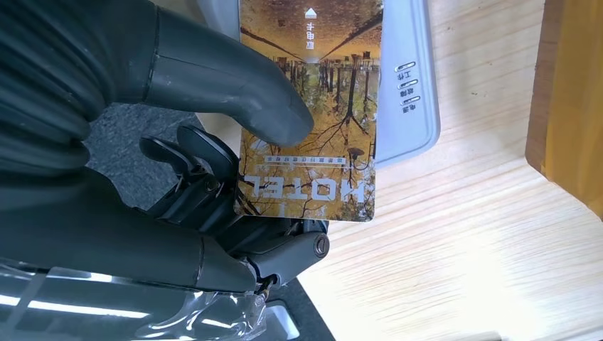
I'm wondering how far the spot at pixel (539, 236) is from the spot at pixel (495, 65).
(A) 8.3 cm
(B) 23.3 cm
(C) 39.1 cm
(D) 13.9 cm
Answer:
(D) 13.9 cm
How much deeper does the spot at pixel (495, 65) sit in the image than the spot at pixel (356, 117)?
(A) 4.7 cm
(B) 9.2 cm
Answer:
(A) 4.7 cm
What depth does the camera see the spot at pixel (539, 236) at?
(A) 22.6 cm
(B) 10.4 cm
Answer:
(A) 22.6 cm
depth from camera for the spot at pixel (309, 85)
(A) 54.0 cm
(B) 26.1 cm
(C) 12.6 cm
Answer:
(C) 12.6 cm
is the spot at pixel (513, 16) behind the spot at pixel (476, 163) depth-wise
(A) No
(B) Yes
Answer:
(A) No
Tell me the distance from the viewpoint to the spot at pixel (545, 210).
(A) 21.6 cm
(B) 10.4 cm
Answer:
(A) 21.6 cm
